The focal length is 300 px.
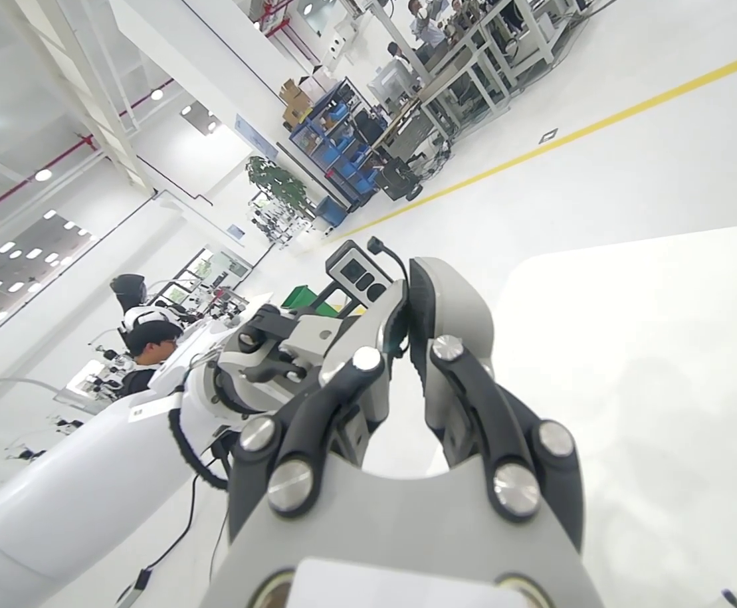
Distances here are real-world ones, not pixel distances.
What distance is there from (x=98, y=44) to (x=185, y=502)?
20.144 feet

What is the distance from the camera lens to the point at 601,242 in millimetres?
1173

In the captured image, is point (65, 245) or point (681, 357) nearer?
point (681, 357)

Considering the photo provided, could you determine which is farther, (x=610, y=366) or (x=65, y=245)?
(x=65, y=245)

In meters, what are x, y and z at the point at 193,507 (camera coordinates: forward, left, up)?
(2.758, 1.362, -1.607)

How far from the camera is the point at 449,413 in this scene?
0.09 m

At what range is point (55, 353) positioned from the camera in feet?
19.25

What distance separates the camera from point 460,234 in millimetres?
2108

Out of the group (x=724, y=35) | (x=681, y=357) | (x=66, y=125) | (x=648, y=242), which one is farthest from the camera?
(x=66, y=125)

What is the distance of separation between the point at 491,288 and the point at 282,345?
156.0 centimetres

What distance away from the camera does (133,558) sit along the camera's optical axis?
9.613 feet

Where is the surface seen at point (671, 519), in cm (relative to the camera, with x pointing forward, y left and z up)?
(21.4, -23.2, -16.5)

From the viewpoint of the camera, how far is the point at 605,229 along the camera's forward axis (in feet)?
3.91

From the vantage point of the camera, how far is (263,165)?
17.330ft

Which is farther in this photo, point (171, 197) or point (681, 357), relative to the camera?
point (171, 197)

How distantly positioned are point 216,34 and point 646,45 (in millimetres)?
4927

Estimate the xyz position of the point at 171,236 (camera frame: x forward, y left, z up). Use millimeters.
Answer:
(6374, 3864, 1400)

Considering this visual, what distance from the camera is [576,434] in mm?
294

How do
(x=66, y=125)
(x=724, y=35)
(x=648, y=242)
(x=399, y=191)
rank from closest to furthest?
(x=648, y=242)
(x=724, y=35)
(x=399, y=191)
(x=66, y=125)

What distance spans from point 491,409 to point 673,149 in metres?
1.89

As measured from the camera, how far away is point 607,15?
2413 millimetres

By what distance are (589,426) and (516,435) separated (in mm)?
314

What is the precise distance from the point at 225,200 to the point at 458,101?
5062 mm
